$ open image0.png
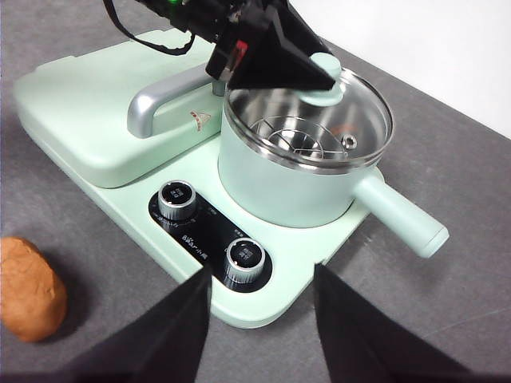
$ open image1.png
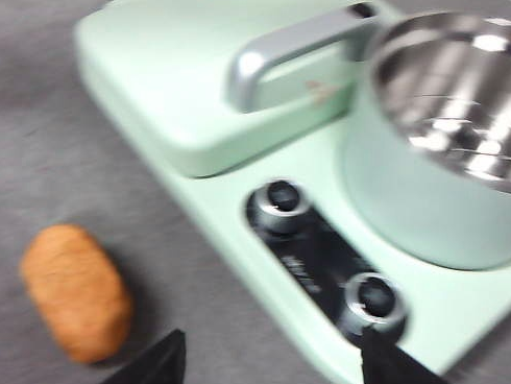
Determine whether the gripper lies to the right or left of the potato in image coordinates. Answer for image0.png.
right
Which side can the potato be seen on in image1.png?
left
